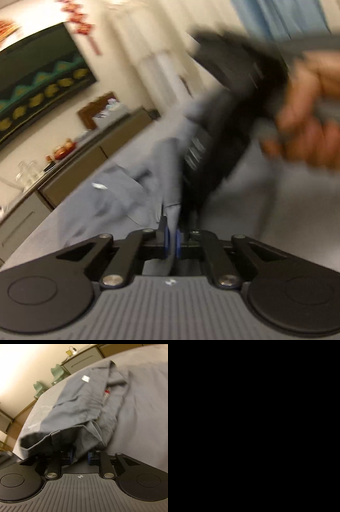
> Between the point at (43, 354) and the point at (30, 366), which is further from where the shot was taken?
The point at (30, 366).
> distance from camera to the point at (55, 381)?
Approximately 1.60 meters.
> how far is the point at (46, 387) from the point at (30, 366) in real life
Approximately 0.72 meters.
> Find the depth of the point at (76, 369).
Approximately 1.35 meters.
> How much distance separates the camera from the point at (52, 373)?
Approximately 1.70 meters.
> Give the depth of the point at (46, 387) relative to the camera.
Approximately 2.14 meters.
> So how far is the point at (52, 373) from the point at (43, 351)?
Approximately 0.56 meters.
